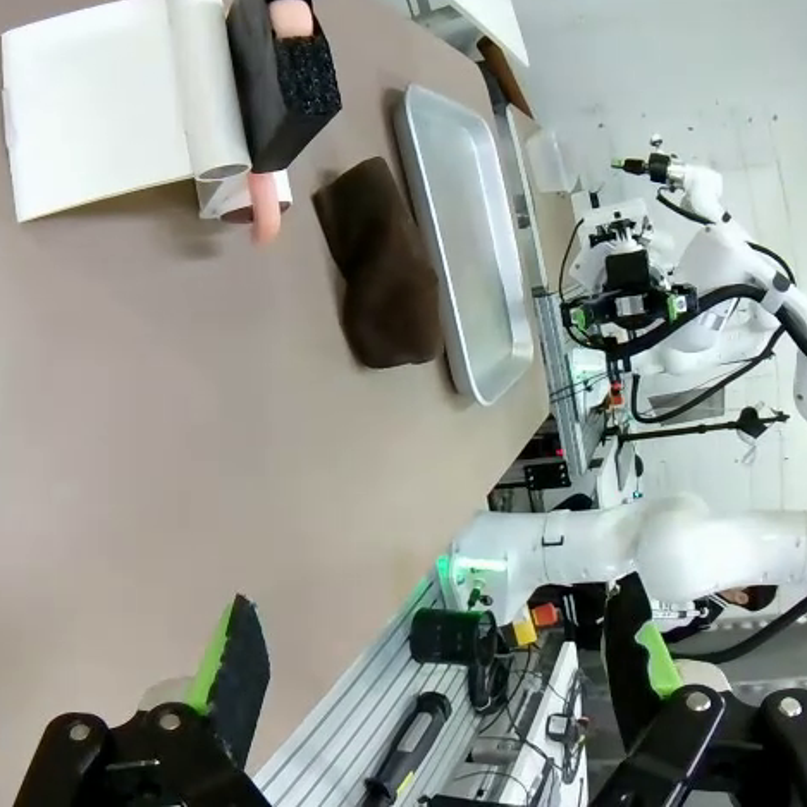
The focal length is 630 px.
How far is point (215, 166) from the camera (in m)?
0.25
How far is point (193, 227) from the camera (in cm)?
34.8
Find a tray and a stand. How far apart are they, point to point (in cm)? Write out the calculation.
Tray: at (462, 240), depth ~ 73.6 cm
Stand: at (93, 102), depth ~ 24.3 cm
Offset across the image ~ 23.6 cm
Depth offset = 73.6 - 24.3 = 49.3 cm
Total distance = sqrt(offset across the image**2 + depth offset**2) = sqrt(23.6**2 + 49.3**2) = 54.7 cm
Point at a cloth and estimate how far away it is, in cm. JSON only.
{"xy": [375, 265], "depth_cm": 46.9}
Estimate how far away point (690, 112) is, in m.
2.95
